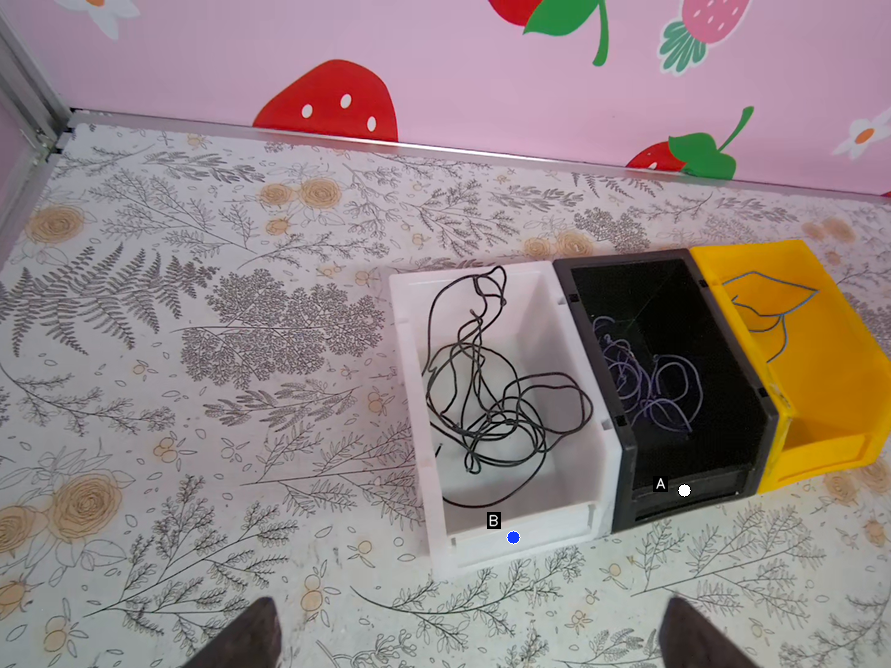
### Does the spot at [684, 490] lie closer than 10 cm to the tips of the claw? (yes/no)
no

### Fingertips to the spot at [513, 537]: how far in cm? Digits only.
16.9

